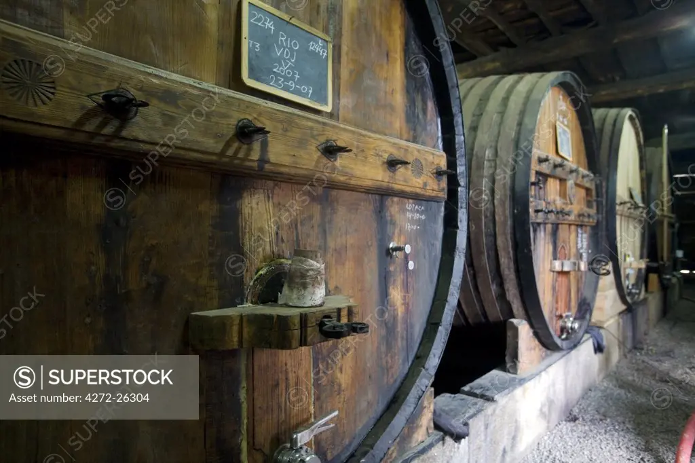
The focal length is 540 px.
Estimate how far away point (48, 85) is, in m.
1.03
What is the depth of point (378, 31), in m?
1.74
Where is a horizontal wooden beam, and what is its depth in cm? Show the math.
Position in the image: (265, 326)
Endpoints: (189, 335), (352, 315)
Size in the image = √((352 − 189)² + (335 − 315)²) = 164 px
Physical size ≈ 38.3 cm
Depth = focal length × physical size / size in the image = 540 × 38.3 / 164 = 126.1 cm
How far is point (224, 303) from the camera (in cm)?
132.4
